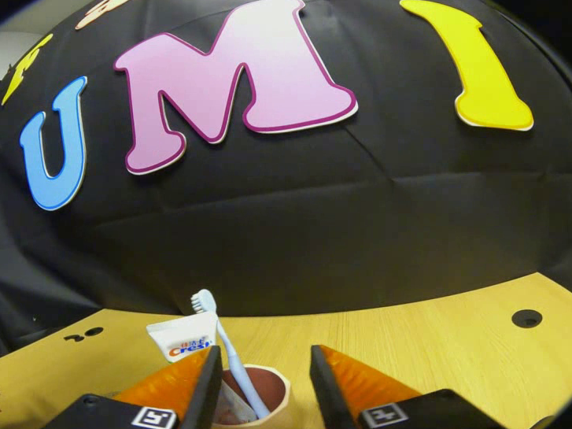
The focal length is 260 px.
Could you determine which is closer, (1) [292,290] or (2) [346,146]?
(2) [346,146]

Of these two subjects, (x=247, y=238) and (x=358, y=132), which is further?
(x=247, y=238)

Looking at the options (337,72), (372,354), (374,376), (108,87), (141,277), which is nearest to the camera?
(374,376)

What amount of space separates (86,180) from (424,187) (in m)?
0.576

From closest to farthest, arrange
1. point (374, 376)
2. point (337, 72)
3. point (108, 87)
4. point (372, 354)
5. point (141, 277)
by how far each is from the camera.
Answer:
point (374, 376) < point (372, 354) < point (337, 72) < point (108, 87) < point (141, 277)

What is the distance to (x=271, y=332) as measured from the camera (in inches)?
14.05

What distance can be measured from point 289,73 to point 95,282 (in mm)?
667

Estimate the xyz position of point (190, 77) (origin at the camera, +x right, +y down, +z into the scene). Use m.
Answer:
(-0.134, -0.238, 0.308)

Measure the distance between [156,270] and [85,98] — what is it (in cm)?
43.2

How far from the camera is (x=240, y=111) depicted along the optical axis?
1.031 ft

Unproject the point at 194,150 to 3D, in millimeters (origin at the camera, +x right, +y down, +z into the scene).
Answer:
(-128, -106, 336)

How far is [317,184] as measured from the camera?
330 millimetres

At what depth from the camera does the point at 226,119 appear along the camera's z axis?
31.5 cm

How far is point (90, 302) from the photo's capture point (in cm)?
52.1

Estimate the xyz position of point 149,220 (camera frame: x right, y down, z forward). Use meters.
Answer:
(-0.231, 0.006, 0.384)

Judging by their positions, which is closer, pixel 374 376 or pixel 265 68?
pixel 374 376

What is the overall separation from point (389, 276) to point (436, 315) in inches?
4.00

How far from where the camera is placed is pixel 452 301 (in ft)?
1.021

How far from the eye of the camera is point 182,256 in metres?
0.401

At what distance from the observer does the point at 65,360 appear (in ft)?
0.860

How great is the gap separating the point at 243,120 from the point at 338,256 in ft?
0.825

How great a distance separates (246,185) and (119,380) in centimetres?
38.4

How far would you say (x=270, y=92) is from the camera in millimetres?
302
